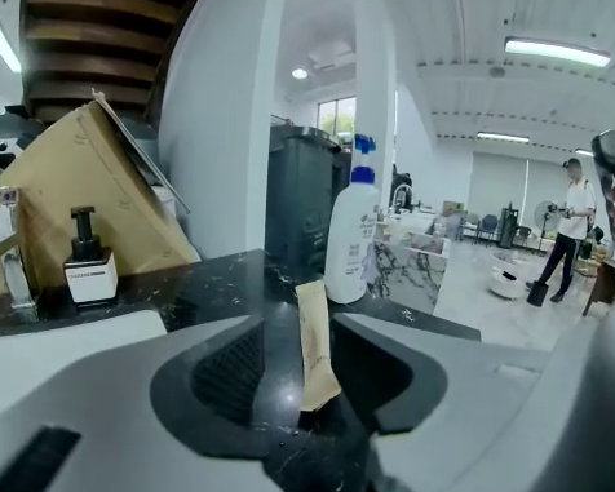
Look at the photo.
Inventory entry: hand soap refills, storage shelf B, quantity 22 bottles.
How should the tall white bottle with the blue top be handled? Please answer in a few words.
Grip its body and keep it upright
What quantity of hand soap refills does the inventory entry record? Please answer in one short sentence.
The entry records 22 bottles.
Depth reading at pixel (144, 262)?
Depth: 12.3 inches.
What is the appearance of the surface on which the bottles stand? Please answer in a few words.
A dark, glossy, speckled countertop
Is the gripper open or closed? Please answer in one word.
Closed
